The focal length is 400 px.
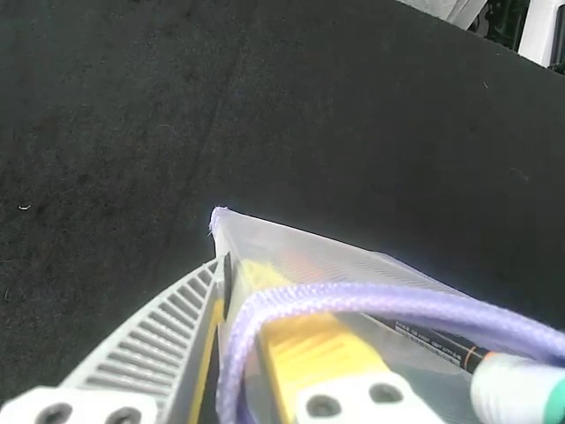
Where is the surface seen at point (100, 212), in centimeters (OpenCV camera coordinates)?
(-10.3, 0.3, 24.0)

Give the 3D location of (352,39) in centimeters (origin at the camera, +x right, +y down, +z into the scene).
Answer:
(5.1, -10.7, 25.8)

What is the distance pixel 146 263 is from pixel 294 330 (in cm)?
17.2

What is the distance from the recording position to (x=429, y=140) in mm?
262

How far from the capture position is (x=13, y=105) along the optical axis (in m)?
0.237

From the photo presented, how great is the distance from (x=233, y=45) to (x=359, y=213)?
13.2 centimetres

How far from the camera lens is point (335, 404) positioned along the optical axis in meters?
0.071

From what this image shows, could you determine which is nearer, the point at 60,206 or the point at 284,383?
the point at 284,383

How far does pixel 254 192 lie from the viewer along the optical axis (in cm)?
25.0

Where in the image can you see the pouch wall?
(291, 253)

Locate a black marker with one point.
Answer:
(432, 339)

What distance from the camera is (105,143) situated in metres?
0.241

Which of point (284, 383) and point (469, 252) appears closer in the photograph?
point (284, 383)

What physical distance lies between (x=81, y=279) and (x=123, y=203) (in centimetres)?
5.1

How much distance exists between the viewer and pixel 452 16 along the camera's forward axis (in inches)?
10.63

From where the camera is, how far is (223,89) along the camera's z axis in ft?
0.817

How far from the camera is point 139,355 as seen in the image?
84mm

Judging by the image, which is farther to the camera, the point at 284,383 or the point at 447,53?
the point at 447,53

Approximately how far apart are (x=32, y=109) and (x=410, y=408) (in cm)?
25.3
